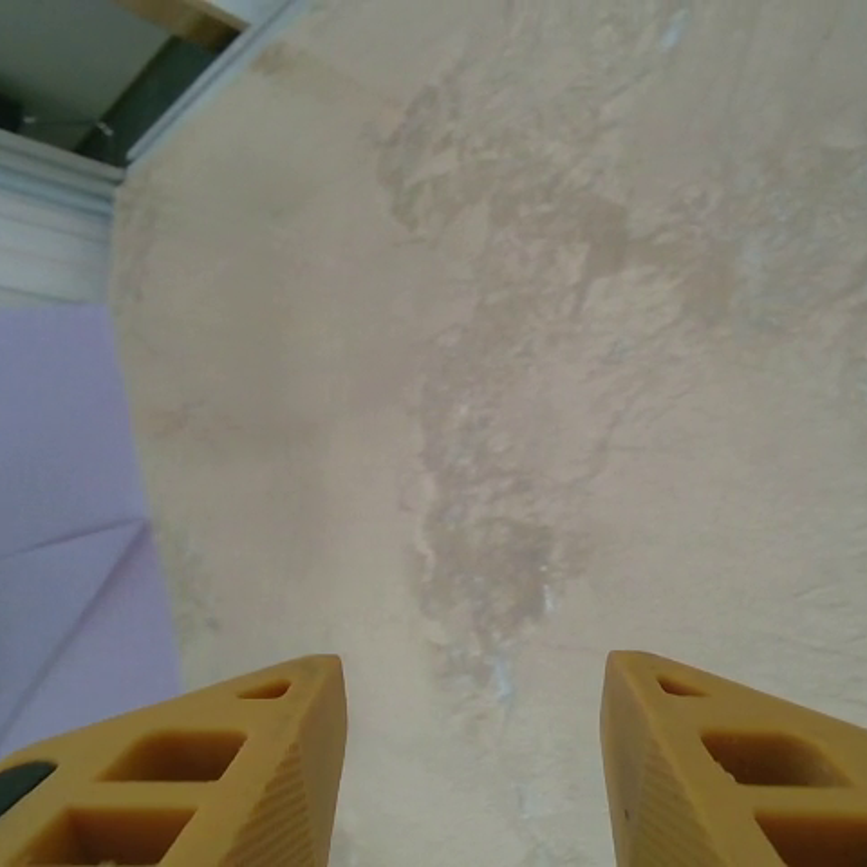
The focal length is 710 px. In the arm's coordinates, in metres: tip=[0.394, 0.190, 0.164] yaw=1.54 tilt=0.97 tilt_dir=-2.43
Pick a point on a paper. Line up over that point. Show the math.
Paper: pixel (31, 595)
Spot straight below the gripper: (857, 619)
Error right in the picture ≈ -0.258 m
Error up in the picture ≈ 0.003 m
Picture right, in the arm's axes = (cos(yaw), sin(yaw)) = (cos(1.54), sin(1.54)) = (0.031, 1.000)
Picture up, in the arm's axes = (-sin(yaw), cos(yaw)) = (-1.000, 0.031)
Move = error right · picture right + error up · picture up = -0.258 · (0.031, 1.000) + 0.003 · (-1.000, 0.031) = (-0.011, -0.258) m
New position = tip + move = (0.394, 0.190) + (-0.011, -0.258) = (0.383, -0.068) m
Length of the move = √((-0.011)² + (-0.258)²) = 0.258 m
Lined up to begin with (within 0.02 m)? 0.258 ≥ 0.02, so no
